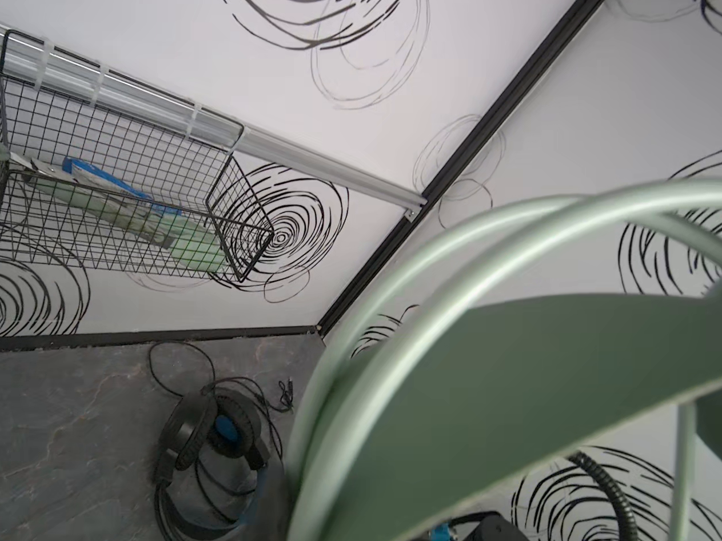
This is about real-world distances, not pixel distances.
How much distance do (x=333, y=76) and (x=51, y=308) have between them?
563 mm

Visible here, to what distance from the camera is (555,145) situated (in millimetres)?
791

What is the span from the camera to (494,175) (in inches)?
33.65

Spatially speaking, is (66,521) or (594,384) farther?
(66,521)

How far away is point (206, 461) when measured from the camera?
0.595 m

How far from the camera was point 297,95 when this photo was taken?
0.549 metres

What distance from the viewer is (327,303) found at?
1.027 metres

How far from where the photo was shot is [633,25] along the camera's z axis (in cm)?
73.5

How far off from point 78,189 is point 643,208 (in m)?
0.348

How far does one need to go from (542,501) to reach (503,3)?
2.635 ft

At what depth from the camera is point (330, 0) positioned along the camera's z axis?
484mm

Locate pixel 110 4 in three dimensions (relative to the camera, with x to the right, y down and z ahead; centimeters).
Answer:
(-25.6, -25.5, 34.9)

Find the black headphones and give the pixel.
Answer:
[212,434]

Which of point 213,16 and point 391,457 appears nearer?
point 391,457

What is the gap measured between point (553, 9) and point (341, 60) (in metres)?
0.440

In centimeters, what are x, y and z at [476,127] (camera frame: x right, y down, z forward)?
(23.6, -28.5, 85.5)

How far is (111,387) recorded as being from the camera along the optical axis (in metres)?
0.564

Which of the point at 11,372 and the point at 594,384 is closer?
the point at 594,384
